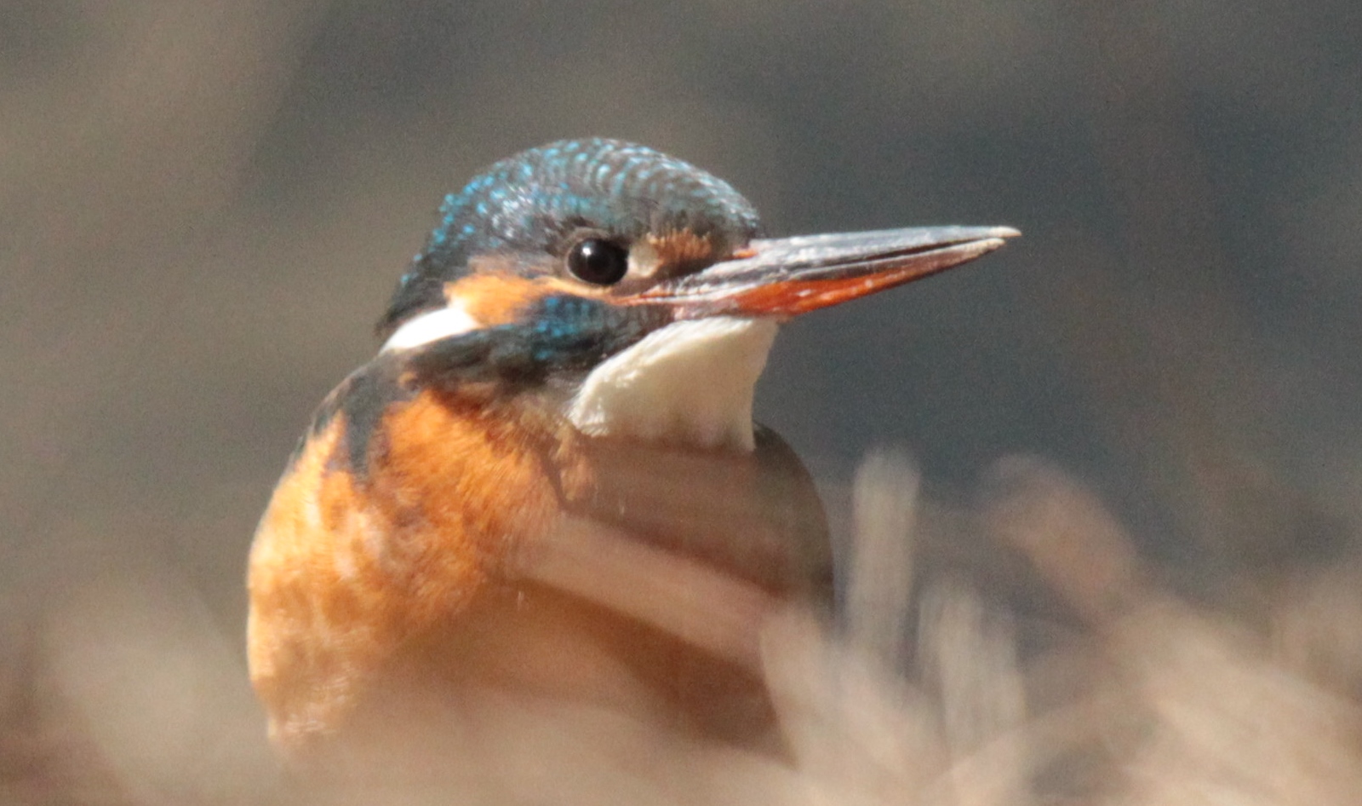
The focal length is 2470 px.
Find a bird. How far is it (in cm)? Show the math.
Location: (563, 460)
Edges: (285, 754), (873, 231)
Apparent size = sqrt((873 - 285)**2 + (754 - 231)**2) = 787 px
True size ~ 9.5 cm
Depth = focal length * true size / apparent size = 2470 * 9.5 / 787 = 29.8 cm
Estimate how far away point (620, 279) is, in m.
0.30
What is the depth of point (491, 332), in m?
0.30
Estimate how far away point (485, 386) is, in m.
0.30
